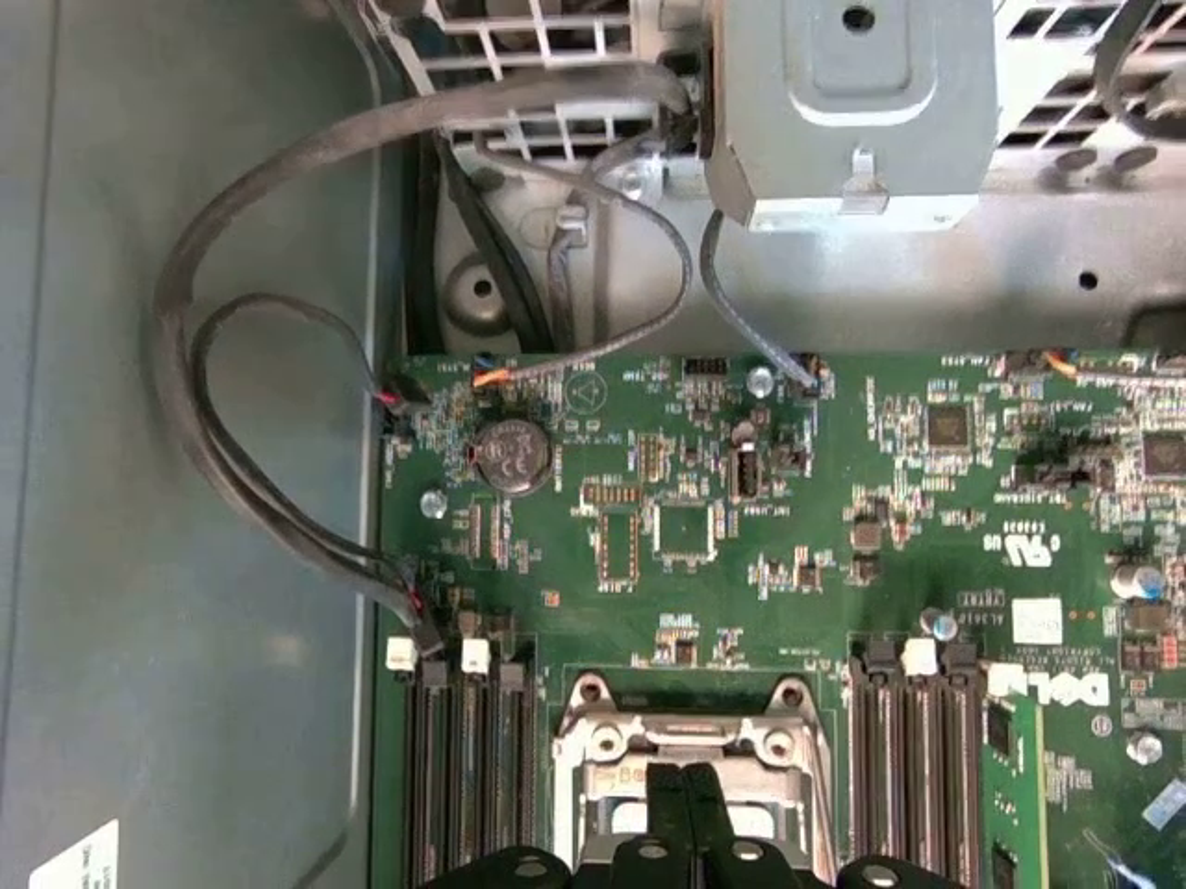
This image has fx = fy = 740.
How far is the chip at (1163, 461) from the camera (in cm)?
20.9
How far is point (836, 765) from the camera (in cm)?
20.0
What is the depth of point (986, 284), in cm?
22.3
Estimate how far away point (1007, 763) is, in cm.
17.9
